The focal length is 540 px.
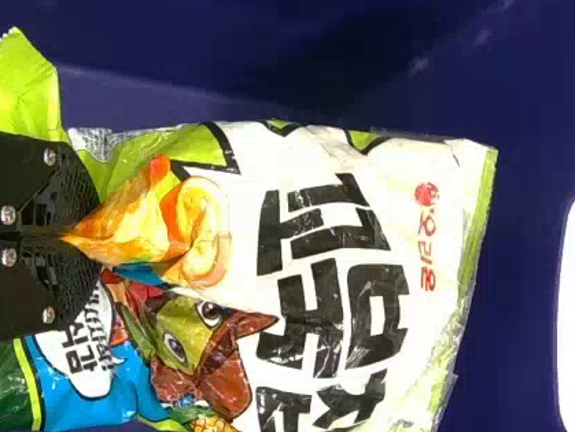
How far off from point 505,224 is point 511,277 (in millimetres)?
25

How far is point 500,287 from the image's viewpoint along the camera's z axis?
0.246 metres

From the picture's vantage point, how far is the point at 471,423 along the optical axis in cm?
24.9

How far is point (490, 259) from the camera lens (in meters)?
0.253

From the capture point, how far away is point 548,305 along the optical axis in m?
0.221

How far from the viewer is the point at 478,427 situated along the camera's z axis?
0.244m

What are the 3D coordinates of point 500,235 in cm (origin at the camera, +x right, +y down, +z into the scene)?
(9.8, 0.9, 25.0)

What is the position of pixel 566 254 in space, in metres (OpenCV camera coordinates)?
(0.112, 0.016, 0.216)

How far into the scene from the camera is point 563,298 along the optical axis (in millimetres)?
215

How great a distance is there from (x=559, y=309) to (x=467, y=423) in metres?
0.073

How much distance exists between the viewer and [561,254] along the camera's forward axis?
0.716 feet

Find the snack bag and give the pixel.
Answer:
(332, 306)

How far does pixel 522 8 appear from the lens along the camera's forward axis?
0.841 feet
